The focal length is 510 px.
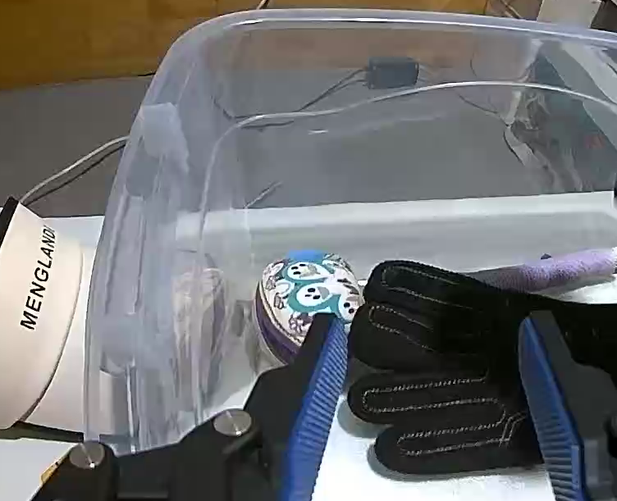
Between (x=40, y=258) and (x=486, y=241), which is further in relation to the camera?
(x=486, y=241)

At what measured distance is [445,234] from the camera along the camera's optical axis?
16.27 inches

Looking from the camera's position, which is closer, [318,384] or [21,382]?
[318,384]

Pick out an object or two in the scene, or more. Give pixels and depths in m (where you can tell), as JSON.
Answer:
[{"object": "black glove", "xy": [434, 359], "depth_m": 0.288}, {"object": "patterned ball", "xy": [307, 293], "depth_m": 0.294}, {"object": "white visor cap", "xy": [24, 293], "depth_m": 0.268}, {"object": "clear plastic bin", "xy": [434, 23]}]

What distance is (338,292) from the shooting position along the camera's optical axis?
296mm

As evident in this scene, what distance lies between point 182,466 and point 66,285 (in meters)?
0.25

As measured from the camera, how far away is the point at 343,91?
271mm

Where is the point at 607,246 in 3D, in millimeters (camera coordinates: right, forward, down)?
(273, 405, 1)

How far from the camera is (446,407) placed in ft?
0.91

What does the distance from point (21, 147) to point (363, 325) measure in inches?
31.42

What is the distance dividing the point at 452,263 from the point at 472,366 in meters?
0.13

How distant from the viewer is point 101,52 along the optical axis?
894 mm

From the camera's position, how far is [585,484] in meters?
0.07

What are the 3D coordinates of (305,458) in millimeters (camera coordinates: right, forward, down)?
(-2, 91, 40)

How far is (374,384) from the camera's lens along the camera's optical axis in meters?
0.29

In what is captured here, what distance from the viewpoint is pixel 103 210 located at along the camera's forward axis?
28.27 inches

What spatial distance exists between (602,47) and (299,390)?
271 millimetres

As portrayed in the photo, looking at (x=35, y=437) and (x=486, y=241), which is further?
(x=486, y=241)
